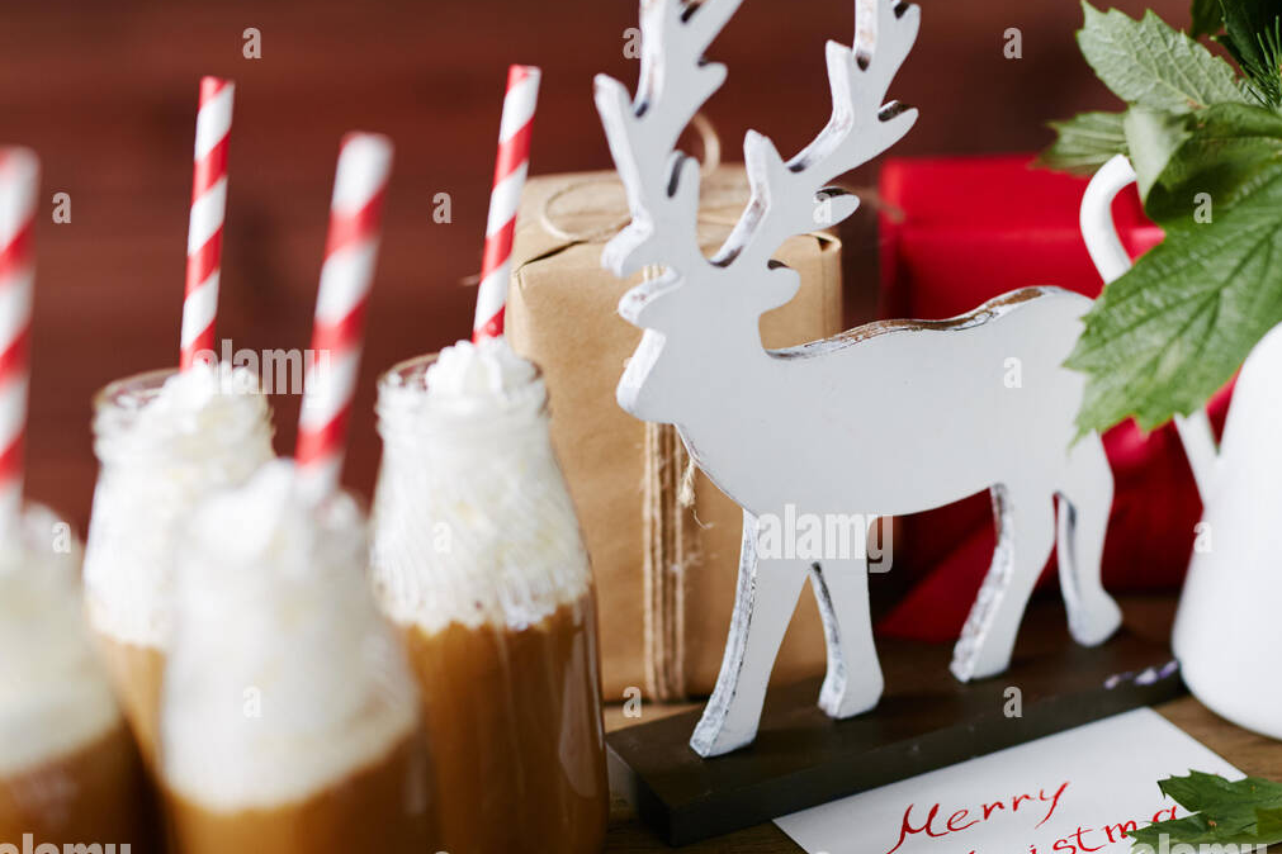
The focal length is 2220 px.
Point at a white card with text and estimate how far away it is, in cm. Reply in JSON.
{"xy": [1007, 830], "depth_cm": 63.9}
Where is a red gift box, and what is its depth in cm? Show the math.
Position in the image: (970, 267)
Endpoints: (977, 160), (1049, 580)
Span in the image = √((1049 - 977)² + (580 - 160)²) = 426 px
Actual span ≈ 14.2 cm
Distance = focal length · actual span / span in the image = 2220 · 14.2 / 426 = 74.0 cm
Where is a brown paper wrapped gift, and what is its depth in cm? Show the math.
Position in the image: (635, 458)
Endpoints: (600, 176), (694, 694)
Span in the image = √((694 - 600)² + (694 - 176)²) = 526 px
Actual span ≈ 16.1 cm
Distance = focal length · actual span / span in the image = 2220 · 16.1 / 526 = 68.0 cm
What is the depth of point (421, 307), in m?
0.804
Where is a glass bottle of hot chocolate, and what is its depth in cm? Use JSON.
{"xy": [298, 797], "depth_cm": 51.5}
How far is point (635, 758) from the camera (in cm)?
64.6
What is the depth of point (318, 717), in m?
0.514
